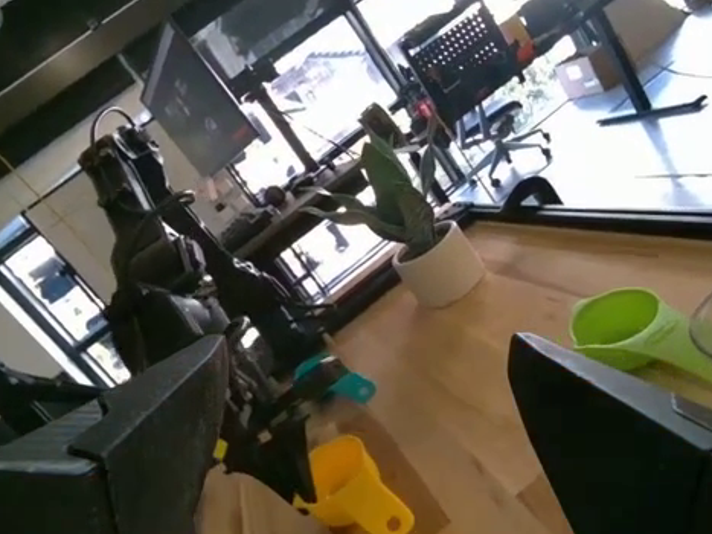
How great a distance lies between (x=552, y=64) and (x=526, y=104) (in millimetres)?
440

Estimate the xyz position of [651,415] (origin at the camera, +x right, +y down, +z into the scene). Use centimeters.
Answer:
(4.1, 2.1, 7.1)

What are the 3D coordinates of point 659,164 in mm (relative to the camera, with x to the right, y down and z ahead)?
(1503, -512, 2542)

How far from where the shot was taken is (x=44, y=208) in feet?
10.81

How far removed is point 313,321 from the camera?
795mm

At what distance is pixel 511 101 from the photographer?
3730 mm

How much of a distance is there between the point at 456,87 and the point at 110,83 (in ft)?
8.37

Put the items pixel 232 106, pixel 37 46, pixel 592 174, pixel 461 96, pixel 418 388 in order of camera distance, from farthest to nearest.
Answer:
pixel 37 46 > pixel 592 174 > pixel 461 96 > pixel 232 106 > pixel 418 388

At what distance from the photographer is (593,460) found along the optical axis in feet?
0.26

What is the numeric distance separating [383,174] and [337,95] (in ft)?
10.45

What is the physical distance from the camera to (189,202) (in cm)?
67.2

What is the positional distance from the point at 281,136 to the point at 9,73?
2862 mm

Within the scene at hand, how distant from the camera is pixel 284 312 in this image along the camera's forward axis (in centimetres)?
77.3

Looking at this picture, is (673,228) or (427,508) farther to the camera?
(673,228)

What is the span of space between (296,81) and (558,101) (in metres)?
2.03

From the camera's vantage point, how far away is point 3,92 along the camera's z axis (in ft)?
10.70

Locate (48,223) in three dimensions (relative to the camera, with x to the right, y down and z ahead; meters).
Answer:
(-2.145, -0.303, 3.309)

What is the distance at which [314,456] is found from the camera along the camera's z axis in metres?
0.44

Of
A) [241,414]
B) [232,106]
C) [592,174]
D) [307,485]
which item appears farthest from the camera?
[592,174]

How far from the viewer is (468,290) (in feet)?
2.08

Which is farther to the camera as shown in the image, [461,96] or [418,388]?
[461,96]

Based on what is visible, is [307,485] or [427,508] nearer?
[427,508]

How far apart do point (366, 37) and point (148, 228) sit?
346.3cm
